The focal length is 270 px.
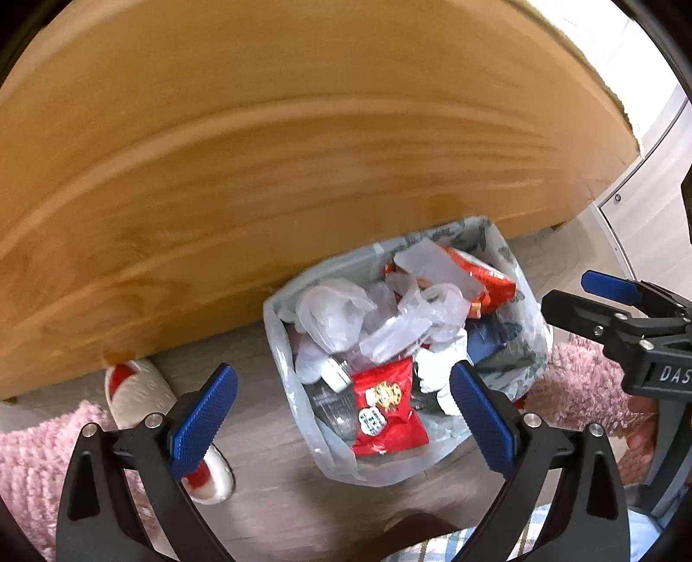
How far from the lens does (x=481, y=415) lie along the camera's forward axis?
7.5 centimetres

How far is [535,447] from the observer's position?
4.9 centimetres

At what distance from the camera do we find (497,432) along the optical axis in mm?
62

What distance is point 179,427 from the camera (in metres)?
0.061
